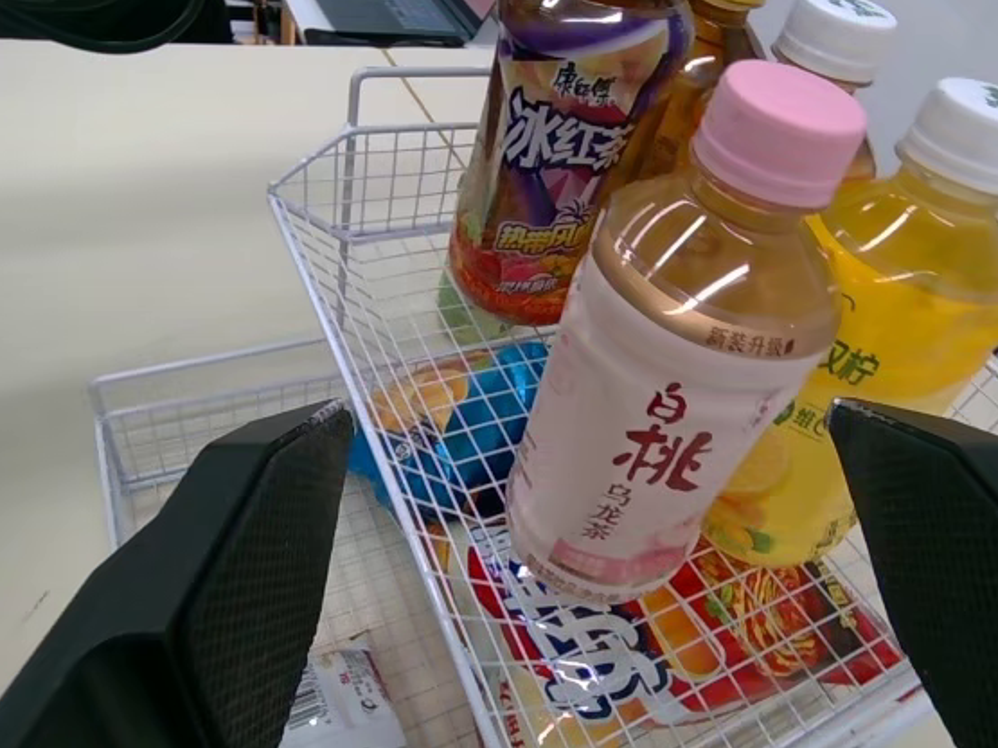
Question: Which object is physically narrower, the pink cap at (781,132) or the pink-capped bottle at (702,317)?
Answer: The pink cap.

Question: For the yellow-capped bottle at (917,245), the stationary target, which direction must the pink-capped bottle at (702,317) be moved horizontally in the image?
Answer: Right.

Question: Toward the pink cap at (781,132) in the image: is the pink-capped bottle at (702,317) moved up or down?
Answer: Up.

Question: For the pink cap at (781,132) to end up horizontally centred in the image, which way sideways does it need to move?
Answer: Left.

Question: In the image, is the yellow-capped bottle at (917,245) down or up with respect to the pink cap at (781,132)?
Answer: Down.

